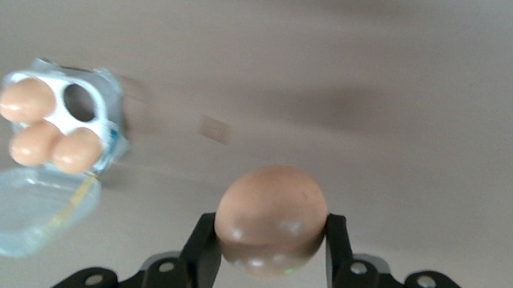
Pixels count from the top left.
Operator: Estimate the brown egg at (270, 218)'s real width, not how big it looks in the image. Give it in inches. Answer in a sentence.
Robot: The brown egg at (270, 218) is roughly 1.7 in across.
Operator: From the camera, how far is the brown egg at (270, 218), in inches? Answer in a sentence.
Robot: From where the picture was taken, the brown egg at (270, 218) is about 5.4 in away.
